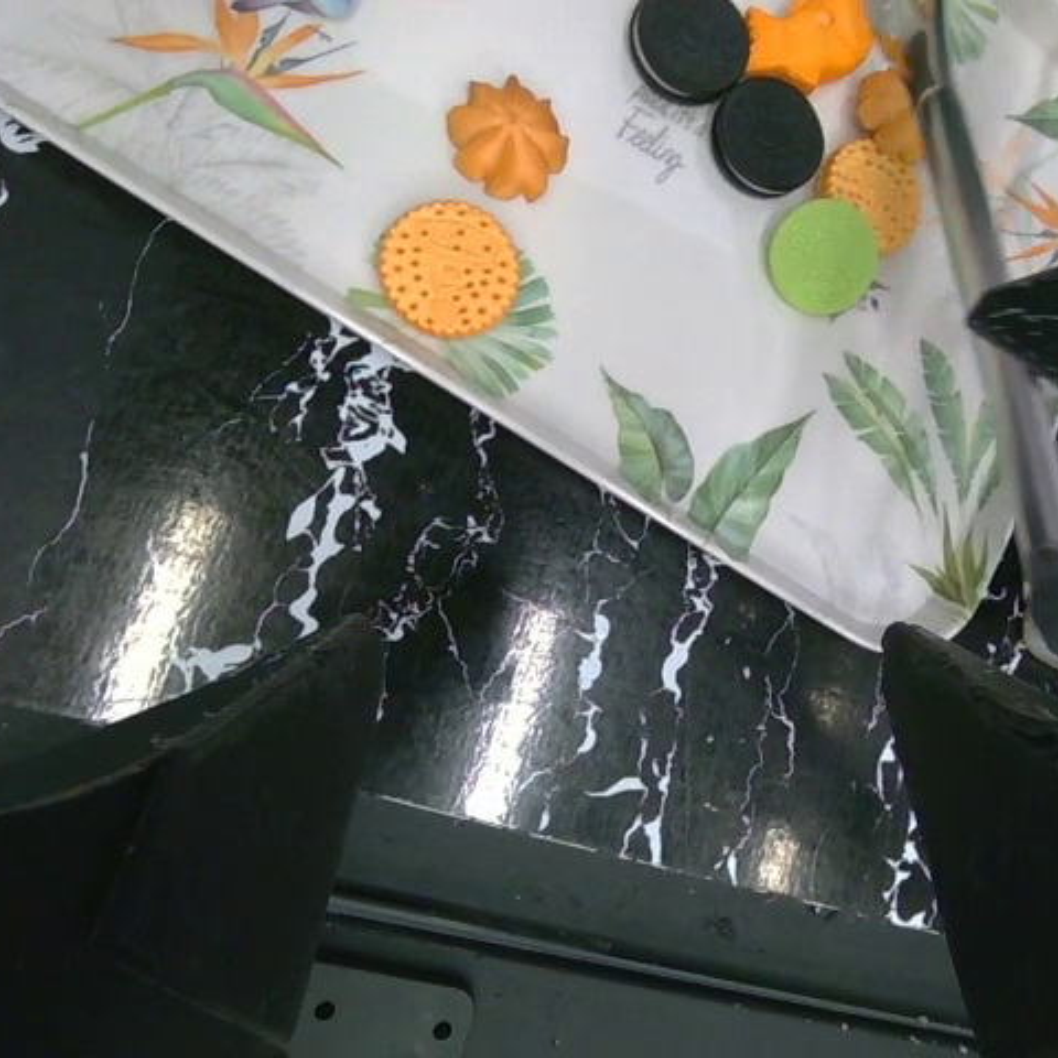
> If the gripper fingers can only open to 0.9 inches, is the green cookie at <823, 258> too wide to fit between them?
Yes
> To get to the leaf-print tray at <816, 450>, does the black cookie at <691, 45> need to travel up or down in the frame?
down
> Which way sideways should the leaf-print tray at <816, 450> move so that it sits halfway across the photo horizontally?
left
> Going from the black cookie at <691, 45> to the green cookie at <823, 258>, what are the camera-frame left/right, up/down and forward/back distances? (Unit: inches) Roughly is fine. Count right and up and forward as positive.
(+2, -3, +1)
